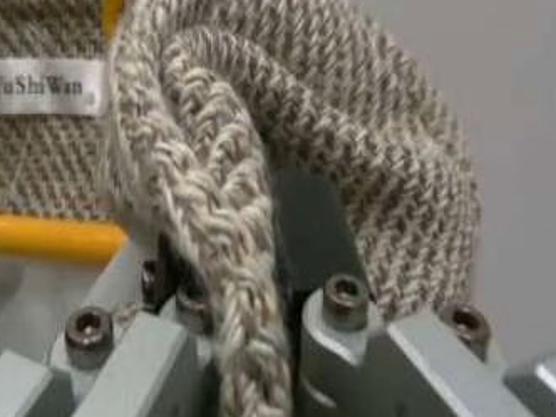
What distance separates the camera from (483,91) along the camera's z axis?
0.543 m

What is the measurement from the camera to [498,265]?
55.8 centimetres

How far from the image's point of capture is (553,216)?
544mm

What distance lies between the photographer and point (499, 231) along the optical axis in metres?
0.556

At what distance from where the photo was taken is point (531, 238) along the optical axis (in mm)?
550

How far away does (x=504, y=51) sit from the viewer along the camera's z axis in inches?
20.97
